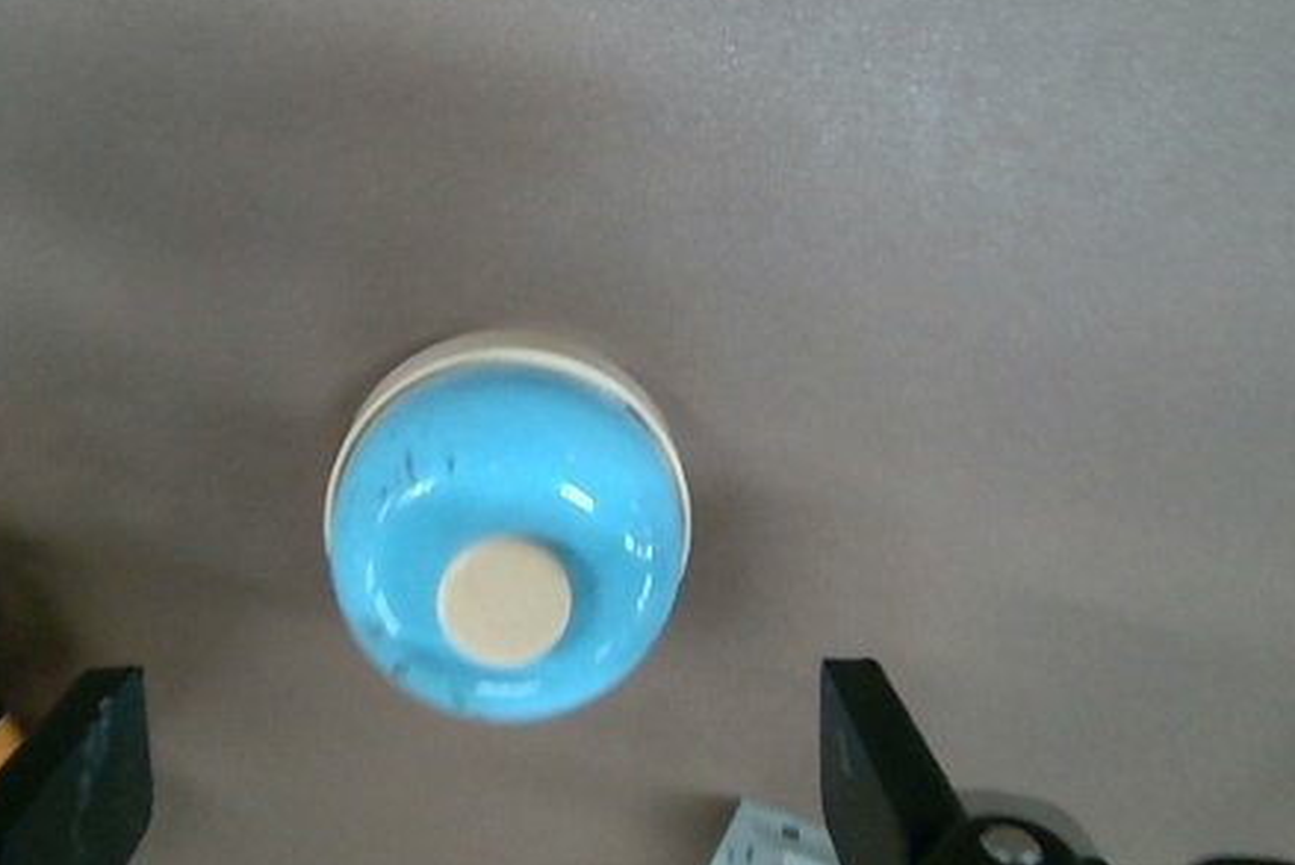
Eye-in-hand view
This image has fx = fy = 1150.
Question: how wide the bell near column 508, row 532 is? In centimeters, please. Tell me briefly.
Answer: The span of the bell near column 508, row 532 from edge to edge is 5.9 centimeters.

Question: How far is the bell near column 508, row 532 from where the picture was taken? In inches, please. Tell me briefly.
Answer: Looking through the camera, the bell near column 508, row 532 is about 6.8 inches away.

